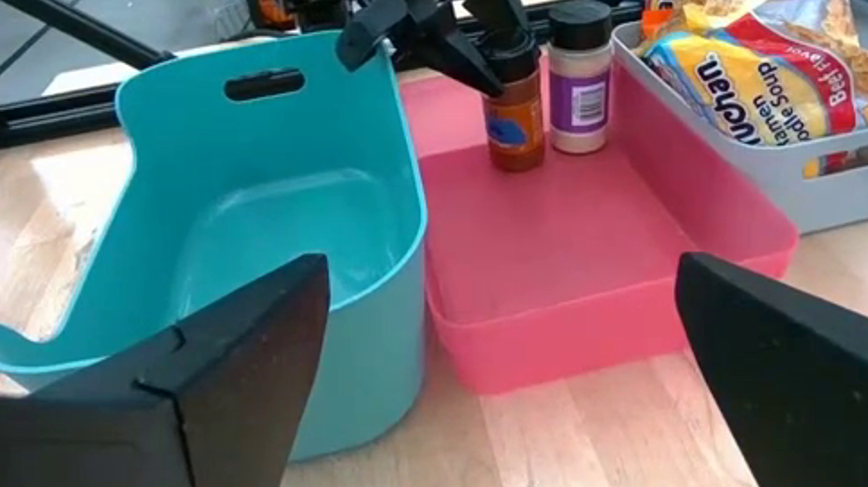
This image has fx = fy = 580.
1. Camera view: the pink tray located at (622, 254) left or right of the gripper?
right
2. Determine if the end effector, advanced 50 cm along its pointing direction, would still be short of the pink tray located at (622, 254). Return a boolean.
False
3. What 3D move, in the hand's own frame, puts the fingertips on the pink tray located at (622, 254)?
10.4 cm to the right, 12.5 cm down and 23.9 cm forward
